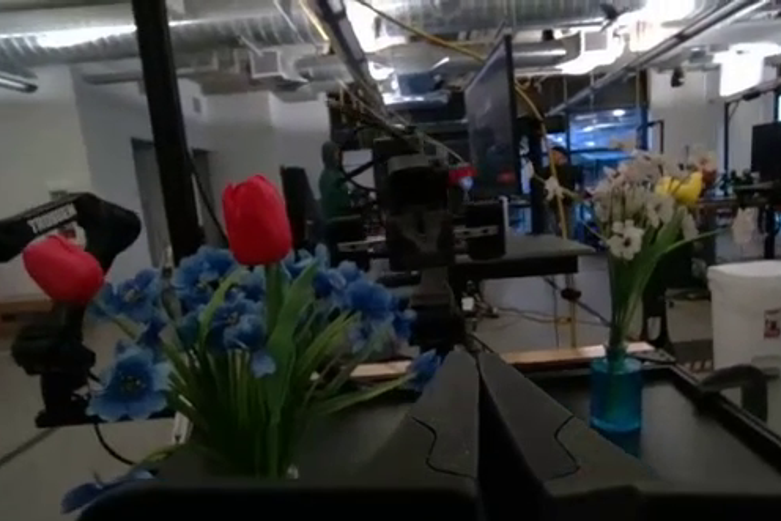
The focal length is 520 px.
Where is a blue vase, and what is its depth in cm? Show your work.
Pixel: (618, 384)
Edge pixels: (615, 350), (615, 433)
Apparent span = 433 - 350 = 83 px
Real span ≈ 10.6 cm
Distance = focal length × real span / apparent span = 520 × 10.6 / 83 = 66.4 cm
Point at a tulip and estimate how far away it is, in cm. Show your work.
Pixel: (260, 243)
Edge pixels: (248, 180), (265, 263)
Apparent span = √((265 - 248)² + (263 - 180)²) = 85 px
Real span ≈ 4.3 cm
Distance = focal length × real span / apparent span = 520 × 4.3 / 85 = 26.3 cm
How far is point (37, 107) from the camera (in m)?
4.796
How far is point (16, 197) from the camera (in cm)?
475.7
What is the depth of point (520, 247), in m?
1.394
